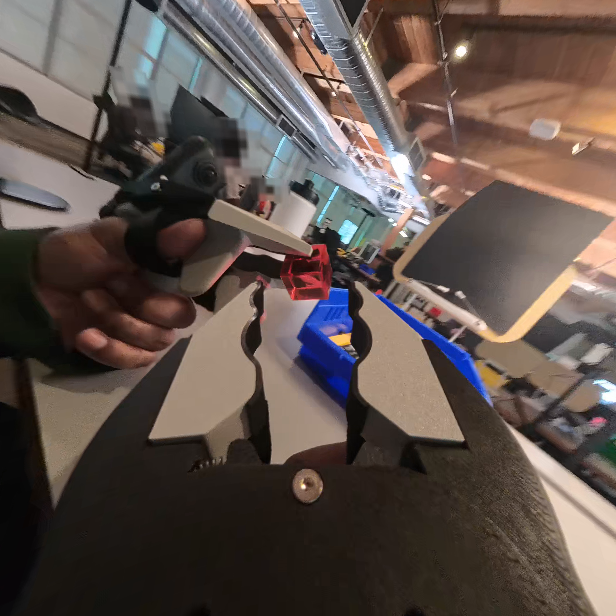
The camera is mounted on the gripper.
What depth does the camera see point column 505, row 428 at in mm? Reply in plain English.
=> It's about 65 mm away.
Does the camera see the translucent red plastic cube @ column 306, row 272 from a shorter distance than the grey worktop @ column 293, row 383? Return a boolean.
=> true
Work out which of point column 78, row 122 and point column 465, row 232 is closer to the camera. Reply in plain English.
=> Looks like point column 465, row 232.
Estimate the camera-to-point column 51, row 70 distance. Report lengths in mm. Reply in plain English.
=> Maybe 3926 mm.
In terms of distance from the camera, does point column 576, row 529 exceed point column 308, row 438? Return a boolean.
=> true
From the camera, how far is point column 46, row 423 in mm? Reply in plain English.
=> Depth: 140 mm.
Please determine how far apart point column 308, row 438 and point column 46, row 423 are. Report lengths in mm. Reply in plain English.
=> Roughly 180 mm in a straight line.
